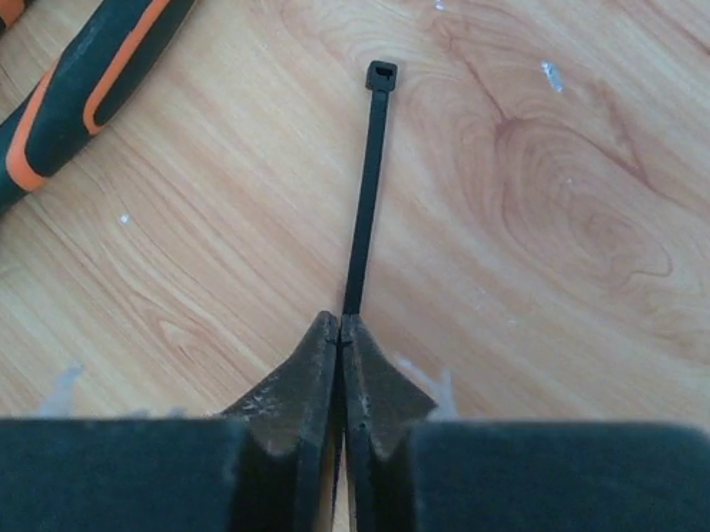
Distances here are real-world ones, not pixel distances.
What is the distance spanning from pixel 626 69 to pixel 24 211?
0.18 meters

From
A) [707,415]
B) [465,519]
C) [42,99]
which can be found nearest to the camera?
[465,519]

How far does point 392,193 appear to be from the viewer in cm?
15.8

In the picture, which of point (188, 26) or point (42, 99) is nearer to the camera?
point (42, 99)

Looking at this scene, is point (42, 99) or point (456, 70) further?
point (456, 70)

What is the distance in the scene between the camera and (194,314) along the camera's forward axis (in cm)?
15.4

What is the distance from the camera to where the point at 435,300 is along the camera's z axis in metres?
0.16

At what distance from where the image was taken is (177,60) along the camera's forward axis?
0.16 meters

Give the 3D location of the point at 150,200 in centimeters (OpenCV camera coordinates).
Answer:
(-5.8, -1.9, 15.7)

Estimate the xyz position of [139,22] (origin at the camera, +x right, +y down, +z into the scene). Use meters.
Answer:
(-0.056, -0.063, 0.139)

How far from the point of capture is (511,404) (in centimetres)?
15.4

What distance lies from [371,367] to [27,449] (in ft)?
0.25

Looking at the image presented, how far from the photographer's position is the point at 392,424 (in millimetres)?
78

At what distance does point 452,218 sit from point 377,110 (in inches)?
1.50

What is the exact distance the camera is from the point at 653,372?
0.16 metres

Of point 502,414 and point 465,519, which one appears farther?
point 502,414

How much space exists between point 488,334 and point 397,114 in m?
0.07

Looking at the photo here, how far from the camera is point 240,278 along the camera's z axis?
0.15 m

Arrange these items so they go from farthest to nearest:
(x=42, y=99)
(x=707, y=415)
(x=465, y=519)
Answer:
(x=707, y=415)
(x=42, y=99)
(x=465, y=519)

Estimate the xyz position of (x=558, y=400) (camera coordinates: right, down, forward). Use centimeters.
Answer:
(5.6, 3.7, 15.5)

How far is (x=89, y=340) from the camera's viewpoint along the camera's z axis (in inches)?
6.03
